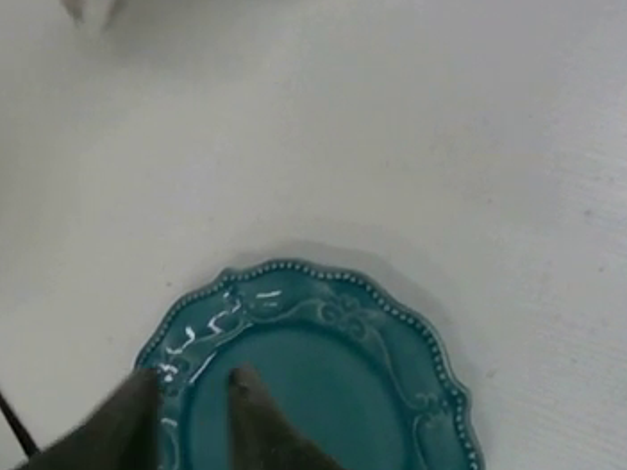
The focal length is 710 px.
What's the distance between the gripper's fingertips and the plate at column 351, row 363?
Close to 9.5 inches.
